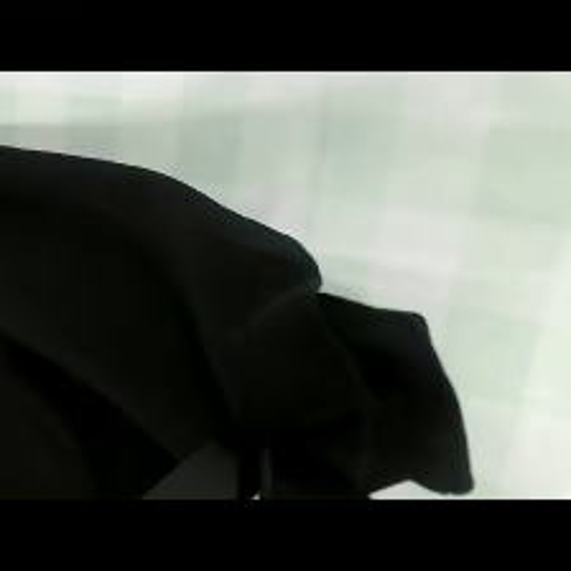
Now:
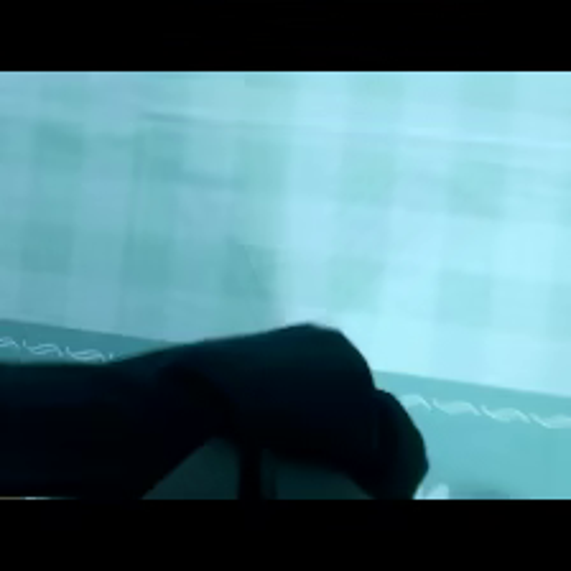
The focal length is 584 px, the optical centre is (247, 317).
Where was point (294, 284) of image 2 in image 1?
out of view
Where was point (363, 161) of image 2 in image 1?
out of view
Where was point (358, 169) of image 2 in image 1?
out of view
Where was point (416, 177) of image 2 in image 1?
out of view
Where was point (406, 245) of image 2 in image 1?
out of view
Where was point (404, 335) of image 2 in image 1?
out of view
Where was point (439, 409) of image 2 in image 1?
out of view
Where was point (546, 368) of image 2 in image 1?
out of view
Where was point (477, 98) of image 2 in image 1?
out of view
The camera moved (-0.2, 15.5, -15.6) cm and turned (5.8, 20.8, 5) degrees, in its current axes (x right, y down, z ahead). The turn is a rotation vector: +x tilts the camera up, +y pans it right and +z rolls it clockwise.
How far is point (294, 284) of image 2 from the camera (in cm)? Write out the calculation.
Same point in image 1: out of view, so can't triangulate
Depth ≈ 44.1 cm
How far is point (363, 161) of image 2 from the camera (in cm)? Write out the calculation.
Same point in image 1: out of view, so can't triangulate
Depth ≈ 43.5 cm
